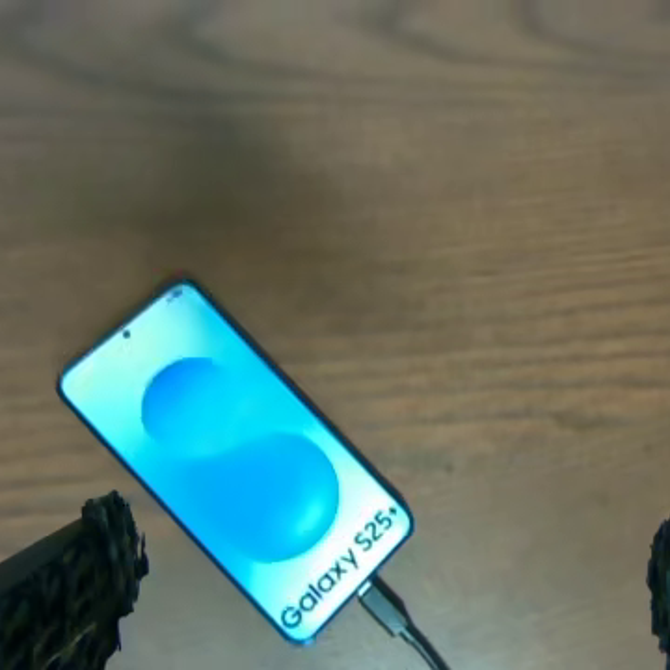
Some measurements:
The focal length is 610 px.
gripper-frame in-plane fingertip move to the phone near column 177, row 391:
Left: 0.10m, down: 0.07m.
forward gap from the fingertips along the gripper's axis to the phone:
0.16m.
